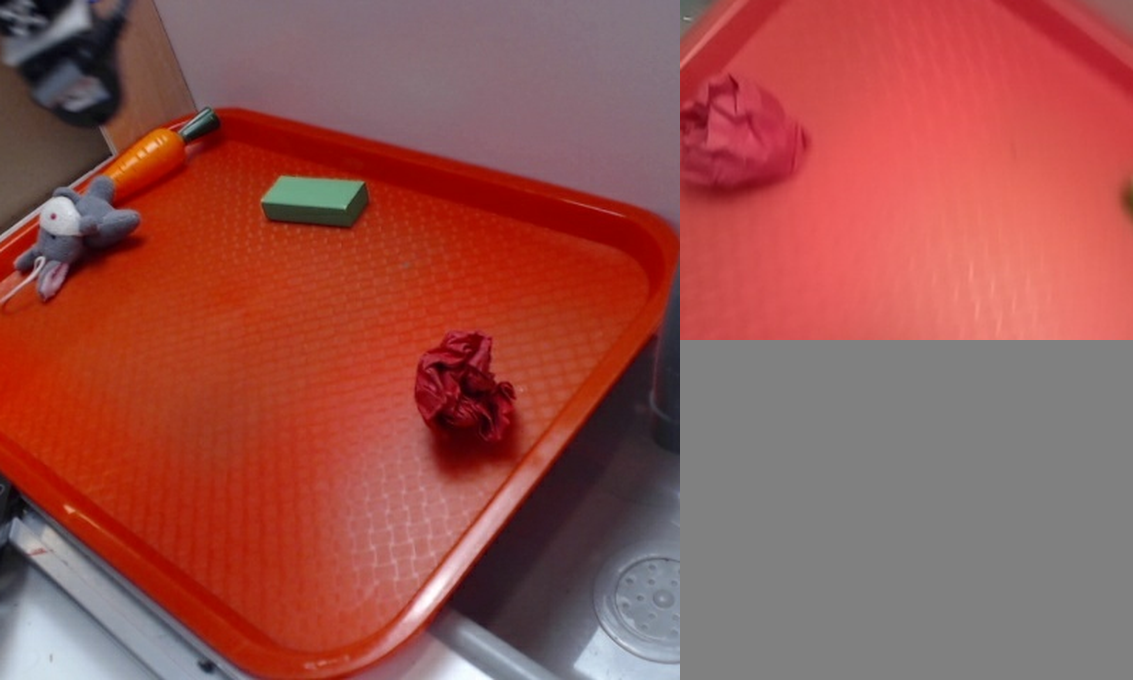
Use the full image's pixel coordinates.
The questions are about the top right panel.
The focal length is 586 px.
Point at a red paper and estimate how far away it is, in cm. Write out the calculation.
Position in the image: (739, 135)
Edge pixels: (680, 136), (799, 125)
Size in the image = √((799 - 680)² + (136 - 125)²) = 120 px
True size ≈ 4.6 cm
Distance = focal length · true size / size in the image = 586 · 4.6 / 120 = 22.5 cm
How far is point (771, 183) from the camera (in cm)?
26.0
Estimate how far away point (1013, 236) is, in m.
0.272
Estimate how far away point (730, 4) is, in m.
0.264
